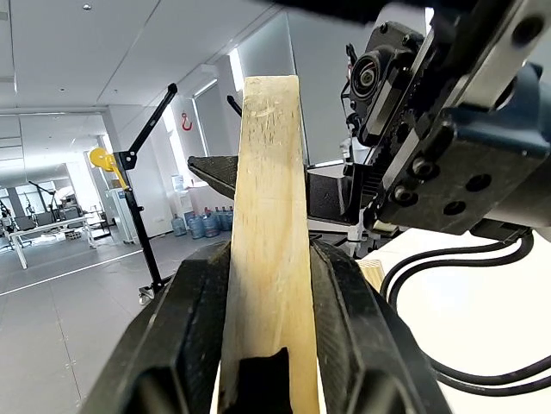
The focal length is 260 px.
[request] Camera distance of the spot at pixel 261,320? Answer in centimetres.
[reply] I'd estimate 7.9 cm.
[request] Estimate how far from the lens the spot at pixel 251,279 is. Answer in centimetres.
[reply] 8.4 cm or so.
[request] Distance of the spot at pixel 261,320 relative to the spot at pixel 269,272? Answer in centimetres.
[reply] I'd say 1.5 cm.
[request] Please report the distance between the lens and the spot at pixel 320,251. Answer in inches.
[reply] About 3.2 in.
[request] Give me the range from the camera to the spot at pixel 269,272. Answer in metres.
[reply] I'd say 0.084 m.
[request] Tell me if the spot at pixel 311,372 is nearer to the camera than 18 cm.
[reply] yes
